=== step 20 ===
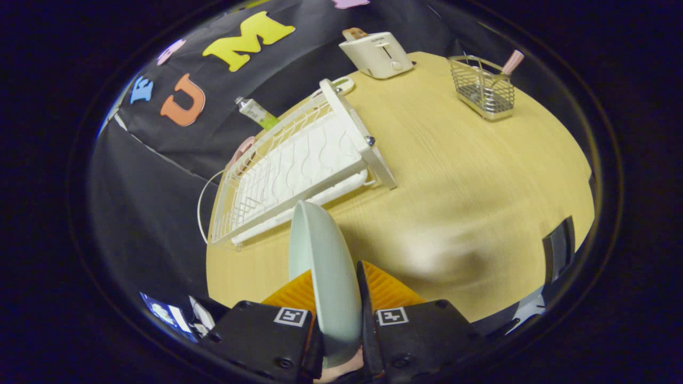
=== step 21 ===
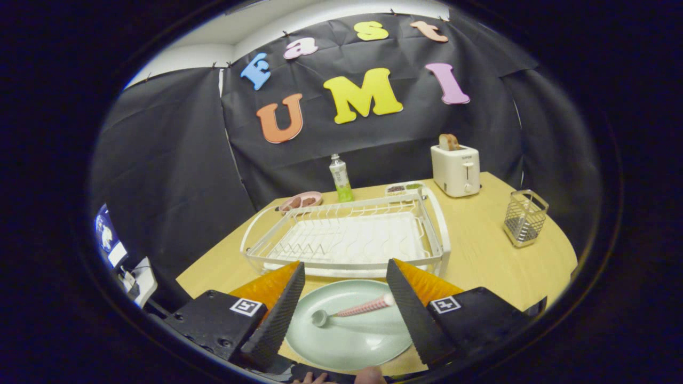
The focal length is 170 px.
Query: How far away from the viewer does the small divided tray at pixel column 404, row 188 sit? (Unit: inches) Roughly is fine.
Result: 26
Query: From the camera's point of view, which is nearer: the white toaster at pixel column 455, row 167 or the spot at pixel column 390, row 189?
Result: white toaster at pixel column 455, row 167
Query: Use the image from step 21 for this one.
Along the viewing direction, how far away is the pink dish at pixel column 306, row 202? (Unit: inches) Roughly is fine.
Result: 29
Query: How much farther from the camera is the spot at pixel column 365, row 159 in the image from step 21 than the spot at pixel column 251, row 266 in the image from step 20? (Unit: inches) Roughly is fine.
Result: 21
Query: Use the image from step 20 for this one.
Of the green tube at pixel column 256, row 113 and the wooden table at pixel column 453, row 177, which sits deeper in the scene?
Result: green tube
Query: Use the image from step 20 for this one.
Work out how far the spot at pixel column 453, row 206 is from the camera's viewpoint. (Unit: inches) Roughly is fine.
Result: 6
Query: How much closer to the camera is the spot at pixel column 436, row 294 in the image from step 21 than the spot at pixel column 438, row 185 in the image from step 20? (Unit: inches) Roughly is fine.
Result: 4
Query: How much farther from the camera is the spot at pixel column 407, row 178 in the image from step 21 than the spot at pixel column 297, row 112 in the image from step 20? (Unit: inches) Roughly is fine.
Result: 19
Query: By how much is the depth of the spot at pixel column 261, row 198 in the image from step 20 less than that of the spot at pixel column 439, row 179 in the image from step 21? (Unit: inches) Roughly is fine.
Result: 10
